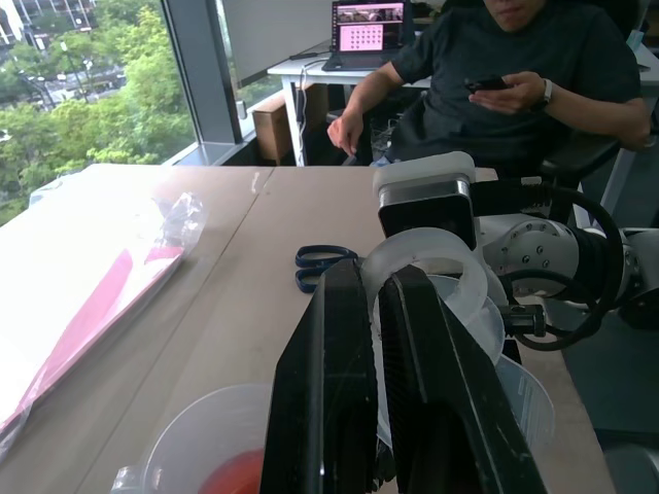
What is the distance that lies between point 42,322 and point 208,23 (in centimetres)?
101.3

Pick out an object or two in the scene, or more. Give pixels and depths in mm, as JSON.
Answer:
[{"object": "seated person", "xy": [514, 72], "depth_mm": 917}]

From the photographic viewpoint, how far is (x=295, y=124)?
1.386 m

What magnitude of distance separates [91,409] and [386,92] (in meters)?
0.920

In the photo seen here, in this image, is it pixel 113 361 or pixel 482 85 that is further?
pixel 482 85

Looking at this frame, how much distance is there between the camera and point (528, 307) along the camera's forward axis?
17.8 cm

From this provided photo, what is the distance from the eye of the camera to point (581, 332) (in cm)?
25.6

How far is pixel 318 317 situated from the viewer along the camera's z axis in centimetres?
7.2

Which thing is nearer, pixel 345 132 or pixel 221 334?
pixel 221 334

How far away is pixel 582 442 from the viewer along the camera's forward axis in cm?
31.5

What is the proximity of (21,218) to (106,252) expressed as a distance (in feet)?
0.641

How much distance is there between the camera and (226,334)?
1.402 feet

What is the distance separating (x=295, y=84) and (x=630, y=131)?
3.012 feet

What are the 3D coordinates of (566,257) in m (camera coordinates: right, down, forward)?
(0.138, 0.004, 0.249)

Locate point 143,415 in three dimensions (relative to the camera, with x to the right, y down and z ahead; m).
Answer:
(-0.165, 0.142, 0.354)

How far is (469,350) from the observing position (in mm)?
66

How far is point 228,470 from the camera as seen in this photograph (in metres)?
0.256

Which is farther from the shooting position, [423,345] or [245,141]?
[245,141]
